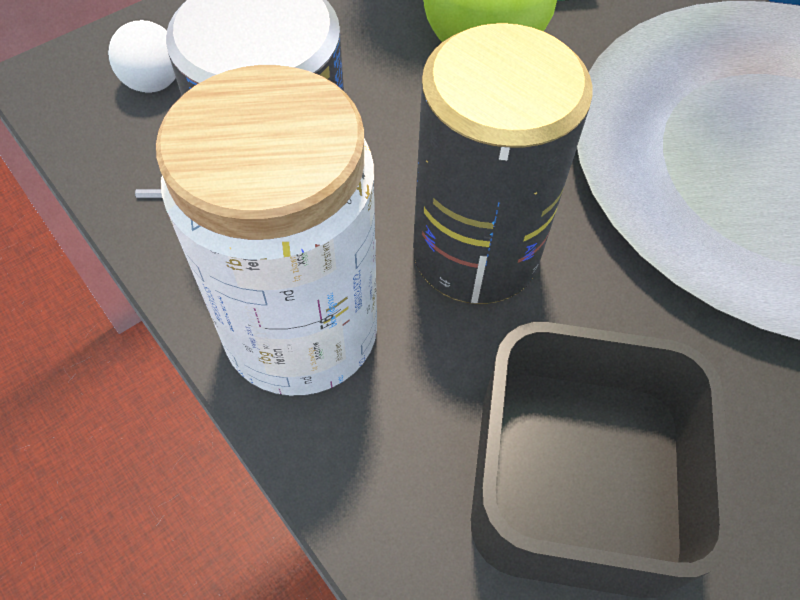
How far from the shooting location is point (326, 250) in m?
0.249

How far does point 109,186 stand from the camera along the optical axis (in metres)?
0.405

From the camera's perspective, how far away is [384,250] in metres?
0.386

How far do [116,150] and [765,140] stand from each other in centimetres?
37.4

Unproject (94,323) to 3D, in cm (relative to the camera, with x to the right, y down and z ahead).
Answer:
(-54.1, 4.2, 129.9)

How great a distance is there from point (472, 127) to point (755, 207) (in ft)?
0.698

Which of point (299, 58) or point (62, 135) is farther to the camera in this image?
point (62, 135)

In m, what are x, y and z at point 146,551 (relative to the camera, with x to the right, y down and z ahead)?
(-0.381, 0.378, 1.102)

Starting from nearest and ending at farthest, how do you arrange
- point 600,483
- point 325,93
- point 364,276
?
point 325,93, point 364,276, point 600,483

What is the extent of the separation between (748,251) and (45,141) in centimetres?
39.3

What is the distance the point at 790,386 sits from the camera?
1.148 ft

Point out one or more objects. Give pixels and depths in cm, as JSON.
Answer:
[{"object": "ball", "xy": [141, 56], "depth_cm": 41.1}, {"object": "can", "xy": [494, 157], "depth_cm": 27.4}]

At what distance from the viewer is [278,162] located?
0.237m

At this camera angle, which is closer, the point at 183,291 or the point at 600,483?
the point at 600,483

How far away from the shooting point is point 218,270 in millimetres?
253

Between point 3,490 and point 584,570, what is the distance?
1127 millimetres

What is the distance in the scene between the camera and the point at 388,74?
1.489ft

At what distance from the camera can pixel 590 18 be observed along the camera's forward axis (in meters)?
0.484
